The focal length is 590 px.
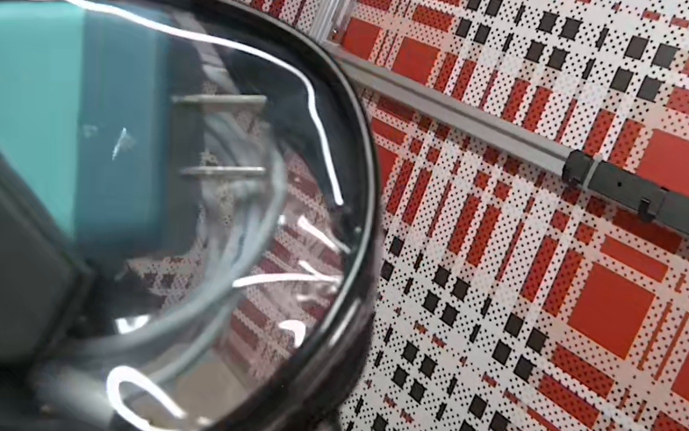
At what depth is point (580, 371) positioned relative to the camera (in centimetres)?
60.3

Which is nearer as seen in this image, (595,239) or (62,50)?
(62,50)

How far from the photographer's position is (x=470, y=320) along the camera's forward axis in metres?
0.696

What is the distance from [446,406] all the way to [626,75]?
40.9cm

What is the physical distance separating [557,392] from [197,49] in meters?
0.606

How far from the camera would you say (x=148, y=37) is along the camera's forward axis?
0.343 feet

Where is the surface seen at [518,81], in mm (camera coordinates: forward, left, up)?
(680, -208, 148)

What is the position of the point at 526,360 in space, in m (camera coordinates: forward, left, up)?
(0.646, -0.205, -0.150)

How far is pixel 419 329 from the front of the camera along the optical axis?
2.438 feet

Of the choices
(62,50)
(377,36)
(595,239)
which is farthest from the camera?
(377,36)

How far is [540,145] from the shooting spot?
24.59 inches

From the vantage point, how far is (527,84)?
0.671 meters

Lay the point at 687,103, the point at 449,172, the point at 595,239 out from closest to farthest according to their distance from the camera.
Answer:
1. the point at 687,103
2. the point at 595,239
3. the point at 449,172

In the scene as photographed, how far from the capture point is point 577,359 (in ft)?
1.994

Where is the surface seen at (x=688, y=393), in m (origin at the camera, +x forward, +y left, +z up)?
(0.533, -0.325, -0.156)

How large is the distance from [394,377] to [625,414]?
0.944 feet

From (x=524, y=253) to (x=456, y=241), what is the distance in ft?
0.293

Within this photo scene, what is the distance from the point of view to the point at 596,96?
616 mm

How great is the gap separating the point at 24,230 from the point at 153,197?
0.019 metres

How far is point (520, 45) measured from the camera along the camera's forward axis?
0.684 m

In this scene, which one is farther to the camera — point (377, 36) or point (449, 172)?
point (377, 36)

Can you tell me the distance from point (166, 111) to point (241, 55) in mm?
17
